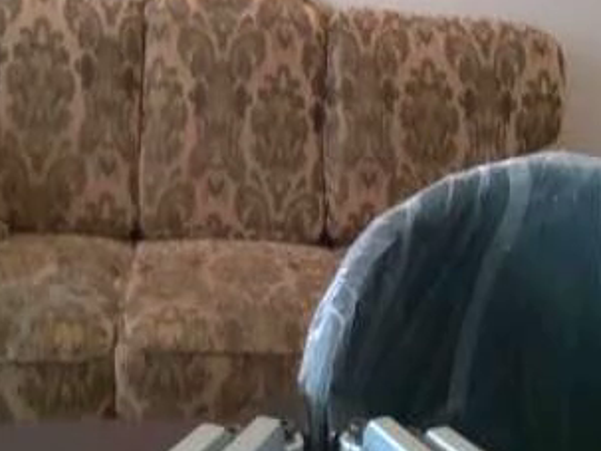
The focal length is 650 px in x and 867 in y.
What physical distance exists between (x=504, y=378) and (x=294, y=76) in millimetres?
1613

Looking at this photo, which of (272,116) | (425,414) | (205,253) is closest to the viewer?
(425,414)

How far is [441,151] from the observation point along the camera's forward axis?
6.256 ft

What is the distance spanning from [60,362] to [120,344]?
113mm

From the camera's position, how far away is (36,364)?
47.58 inches

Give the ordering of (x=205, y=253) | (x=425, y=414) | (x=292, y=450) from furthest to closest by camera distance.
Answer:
(x=205, y=253) → (x=425, y=414) → (x=292, y=450)

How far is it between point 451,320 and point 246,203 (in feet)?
5.09

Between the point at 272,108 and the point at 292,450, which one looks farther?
the point at 272,108

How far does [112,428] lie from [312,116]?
1.13 meters

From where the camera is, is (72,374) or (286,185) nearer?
(72,374)

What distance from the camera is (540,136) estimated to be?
1.88m

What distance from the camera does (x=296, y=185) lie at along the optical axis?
187.0 centimetres

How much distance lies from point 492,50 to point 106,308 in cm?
128.1

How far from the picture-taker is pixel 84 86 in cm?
174.7

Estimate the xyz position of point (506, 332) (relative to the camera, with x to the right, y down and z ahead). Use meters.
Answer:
(0.097, 0.037, 0.310)

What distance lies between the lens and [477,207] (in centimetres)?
30.1

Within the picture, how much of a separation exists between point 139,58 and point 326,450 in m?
1.70

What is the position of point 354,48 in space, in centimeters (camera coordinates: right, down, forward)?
(15.5, -39.4, 189.8)

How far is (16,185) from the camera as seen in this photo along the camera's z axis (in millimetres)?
1703

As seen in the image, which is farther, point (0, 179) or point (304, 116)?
point (304, 116)

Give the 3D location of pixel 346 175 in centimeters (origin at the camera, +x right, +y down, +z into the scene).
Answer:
(13.0, -11.2, 188.6)

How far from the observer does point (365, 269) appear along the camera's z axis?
0.27 meters

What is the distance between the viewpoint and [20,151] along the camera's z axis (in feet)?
5.60
